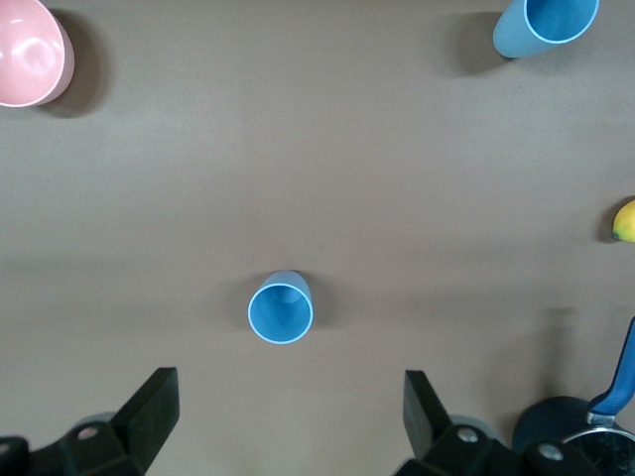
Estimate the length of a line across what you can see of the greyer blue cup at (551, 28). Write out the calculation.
True span ≈ 10.2 cm
Edges: (495, 28), (587, 28)
Apparent span = 587 - 495 = 92 px
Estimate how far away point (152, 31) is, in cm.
50.1
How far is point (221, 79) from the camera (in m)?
0.512
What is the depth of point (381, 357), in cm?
58.7
